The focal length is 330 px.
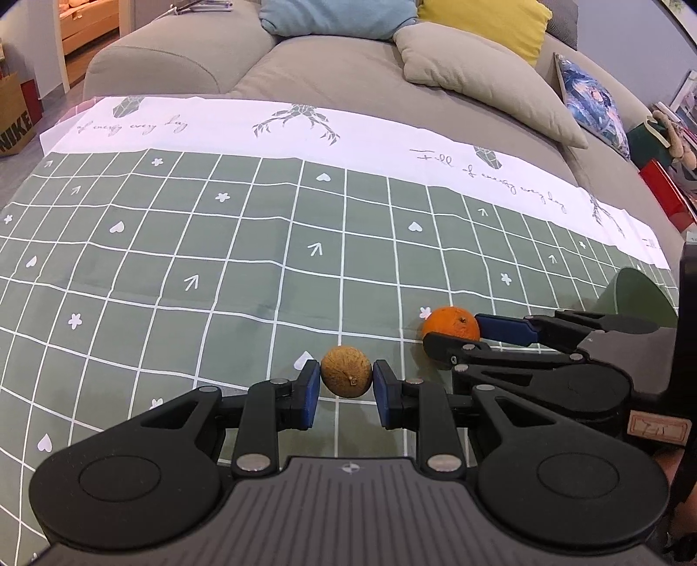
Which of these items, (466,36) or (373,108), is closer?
(373,108)

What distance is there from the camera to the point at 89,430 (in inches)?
5.98

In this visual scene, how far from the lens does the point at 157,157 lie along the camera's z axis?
11.82 inches

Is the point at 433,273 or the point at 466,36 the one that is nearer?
the point at 433,273

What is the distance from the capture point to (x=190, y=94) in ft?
1.391

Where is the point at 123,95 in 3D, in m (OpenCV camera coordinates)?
(-0.411, -0.356, 0.399)

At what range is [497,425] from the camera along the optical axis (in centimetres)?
7.1

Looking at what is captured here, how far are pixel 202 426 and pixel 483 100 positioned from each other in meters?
0.704

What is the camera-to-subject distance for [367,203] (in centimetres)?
32.0

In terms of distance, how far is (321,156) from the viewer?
1.147 feet

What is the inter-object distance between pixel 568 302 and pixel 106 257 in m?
0.472

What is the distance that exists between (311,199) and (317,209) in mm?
15

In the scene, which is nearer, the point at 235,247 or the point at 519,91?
the point at 235,247

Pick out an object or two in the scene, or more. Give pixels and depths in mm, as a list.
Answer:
- cloth [218,270]: 240 mm
- small brown fruit [346,377]: 147 mm

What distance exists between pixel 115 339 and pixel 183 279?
73mm

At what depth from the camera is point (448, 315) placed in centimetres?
22.4

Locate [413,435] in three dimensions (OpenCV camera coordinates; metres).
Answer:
(0.043, 0.099, 0.206)

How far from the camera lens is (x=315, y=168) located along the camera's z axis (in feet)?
1.092
